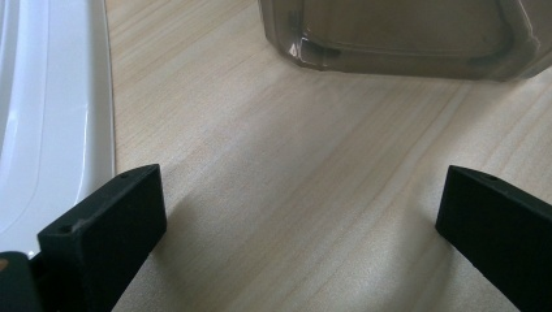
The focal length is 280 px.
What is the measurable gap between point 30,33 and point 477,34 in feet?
0.697

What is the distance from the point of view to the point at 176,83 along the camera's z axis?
0.405 ft

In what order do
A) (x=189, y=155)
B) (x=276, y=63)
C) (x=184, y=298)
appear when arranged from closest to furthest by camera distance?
1. (x=184, y=298)
2. (x=189, y=155)
3. (x=276, y=63)

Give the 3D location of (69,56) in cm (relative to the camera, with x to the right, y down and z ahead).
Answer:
(-9.4, -4.5, 12.8)

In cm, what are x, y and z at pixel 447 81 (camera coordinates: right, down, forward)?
(7.7, -3.3, 12.5)

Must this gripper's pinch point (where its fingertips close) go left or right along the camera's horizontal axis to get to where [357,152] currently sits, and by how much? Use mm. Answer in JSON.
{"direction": "right", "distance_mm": 21}

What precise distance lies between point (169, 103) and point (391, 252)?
10.3 centimetres

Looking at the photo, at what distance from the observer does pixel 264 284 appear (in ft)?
0.294

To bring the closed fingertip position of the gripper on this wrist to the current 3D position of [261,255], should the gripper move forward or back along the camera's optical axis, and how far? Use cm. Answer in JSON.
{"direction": "back", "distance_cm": 1.9}

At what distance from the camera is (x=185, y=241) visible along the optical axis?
0.312 feet

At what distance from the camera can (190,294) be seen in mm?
88

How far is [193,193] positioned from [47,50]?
0.335 ft

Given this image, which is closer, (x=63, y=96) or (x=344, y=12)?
(x=63, y=96)

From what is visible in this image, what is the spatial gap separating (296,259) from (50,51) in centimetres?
14.3

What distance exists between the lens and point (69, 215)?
0.060 metres

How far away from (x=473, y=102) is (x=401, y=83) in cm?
3.1

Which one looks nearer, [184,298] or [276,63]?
[184,298]

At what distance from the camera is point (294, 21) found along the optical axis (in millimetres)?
140

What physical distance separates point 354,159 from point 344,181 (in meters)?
0.010

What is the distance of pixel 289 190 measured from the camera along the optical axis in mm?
103

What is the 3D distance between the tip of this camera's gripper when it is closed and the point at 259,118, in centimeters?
2.8

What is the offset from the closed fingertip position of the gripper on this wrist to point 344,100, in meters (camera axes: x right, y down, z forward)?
(0.019, -0.030, 0.008)

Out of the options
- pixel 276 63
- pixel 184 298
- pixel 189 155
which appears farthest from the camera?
pixel 276 63

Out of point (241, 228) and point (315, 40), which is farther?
point (315, 40)

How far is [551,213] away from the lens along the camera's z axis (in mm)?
57

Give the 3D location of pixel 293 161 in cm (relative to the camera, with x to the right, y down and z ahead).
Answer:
(0.7, 0.2, 10.8)

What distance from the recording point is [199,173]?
10.6cm
